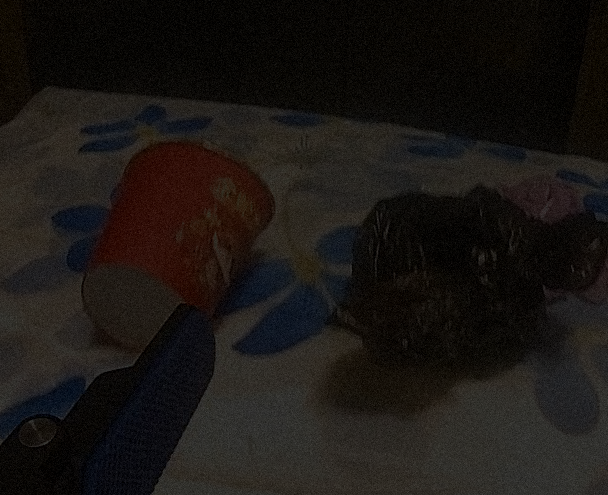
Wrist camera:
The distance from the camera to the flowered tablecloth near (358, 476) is 7.5 in.
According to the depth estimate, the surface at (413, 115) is 36.8 in from the camera.
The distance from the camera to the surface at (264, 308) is 10.4 in.
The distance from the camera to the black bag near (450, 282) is 8.6 in.
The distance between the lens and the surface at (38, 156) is 15.1 in.
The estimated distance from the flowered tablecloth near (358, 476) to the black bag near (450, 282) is 3.3 in.
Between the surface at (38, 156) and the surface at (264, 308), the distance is 9.0 in.
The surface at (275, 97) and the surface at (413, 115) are 14.5 in apart.
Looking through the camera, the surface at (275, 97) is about 46.9 in away.
